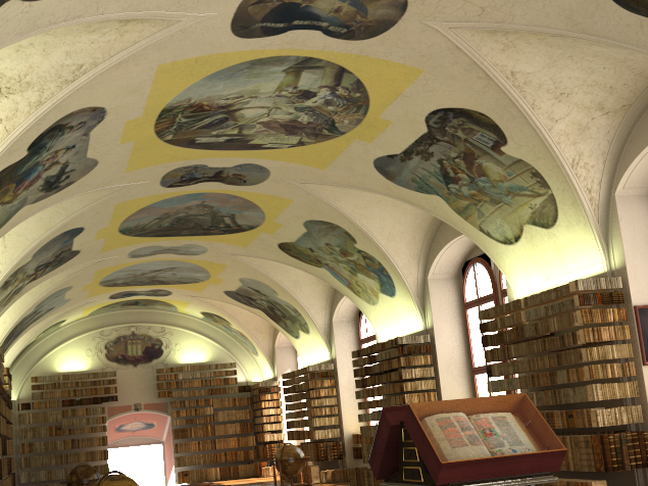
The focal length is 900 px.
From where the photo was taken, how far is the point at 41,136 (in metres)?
13.3

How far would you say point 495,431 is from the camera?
8387 mm

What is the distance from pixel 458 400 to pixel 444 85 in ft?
24.1

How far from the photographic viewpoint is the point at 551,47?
44.3 ft

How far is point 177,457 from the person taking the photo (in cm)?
3669

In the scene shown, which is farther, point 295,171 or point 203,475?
point 203,475

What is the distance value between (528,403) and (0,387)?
61.5ft

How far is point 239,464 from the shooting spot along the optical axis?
125ft

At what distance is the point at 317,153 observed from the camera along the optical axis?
731 inches

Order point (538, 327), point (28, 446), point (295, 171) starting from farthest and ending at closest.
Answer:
point (28, 446), point (295, 171), point (538, 327)

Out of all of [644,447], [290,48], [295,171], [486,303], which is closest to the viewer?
[290,48]

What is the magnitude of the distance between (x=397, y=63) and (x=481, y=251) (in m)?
8.79

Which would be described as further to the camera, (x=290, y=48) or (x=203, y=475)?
(x=203, y=475)

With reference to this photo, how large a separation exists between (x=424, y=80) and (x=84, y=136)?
5.58 meters

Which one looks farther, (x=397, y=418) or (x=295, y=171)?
(x=295, y=171)

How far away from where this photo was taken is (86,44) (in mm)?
11741

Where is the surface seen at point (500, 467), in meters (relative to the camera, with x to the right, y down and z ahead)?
(1.58, 2.01, 8.15)

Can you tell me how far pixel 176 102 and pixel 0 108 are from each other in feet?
11.5

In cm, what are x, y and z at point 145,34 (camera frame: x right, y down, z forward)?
(-237, -276, 1198)

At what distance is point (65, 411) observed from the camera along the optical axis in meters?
35.8

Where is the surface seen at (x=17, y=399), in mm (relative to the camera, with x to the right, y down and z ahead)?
(-12424, 6355, 36049)

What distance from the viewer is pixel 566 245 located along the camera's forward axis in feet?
54.6

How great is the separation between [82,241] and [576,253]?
40.3 feet
